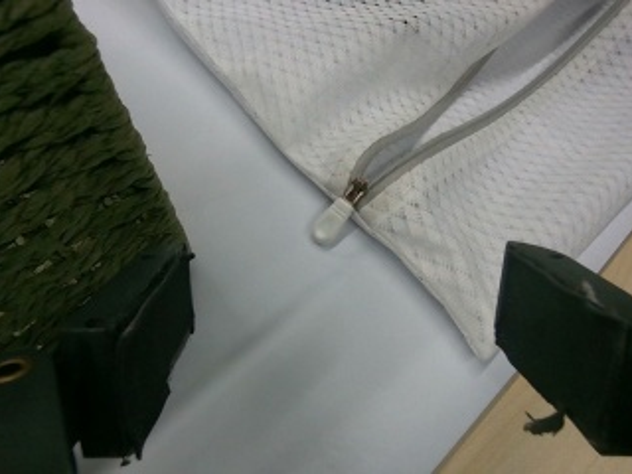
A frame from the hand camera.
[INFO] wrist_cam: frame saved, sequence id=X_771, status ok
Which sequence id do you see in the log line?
X_771

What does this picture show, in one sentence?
It shows a white zippered mesh bag and a dark green woven item on a white surface, seen between two dark gripper fingers.

What is the distance between the camera and the grey zipper seen at 494,115? Round it. Reply in plain English.
The range from the camera to the grey zipper seen at 494,115 is 21 cm.

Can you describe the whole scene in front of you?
A white mesh bag with a partly open grey zipper lies on a smooth white surface, with its pale pull tab hanging over the bag's edge. On the left is a dark green object with a woven, braided texture. My dark gripper fingers show at the lower left and right, and a strip of light wood-coloured surface is visible at the lower right.

is the camera less than 30 cm away from the spot at 429,70
True or false?
True.

